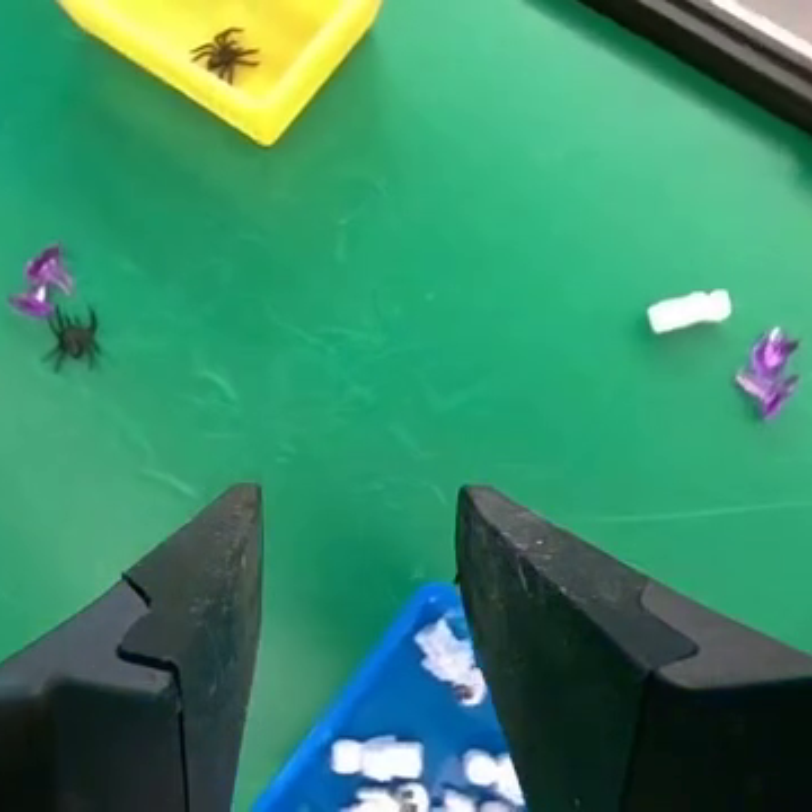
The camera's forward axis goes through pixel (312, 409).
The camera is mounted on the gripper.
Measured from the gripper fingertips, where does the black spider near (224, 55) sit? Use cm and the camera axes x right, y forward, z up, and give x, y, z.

(-5.2, 25.3, 19.0)

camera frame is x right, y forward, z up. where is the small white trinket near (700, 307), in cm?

(16.9, 31.4, 4.1)

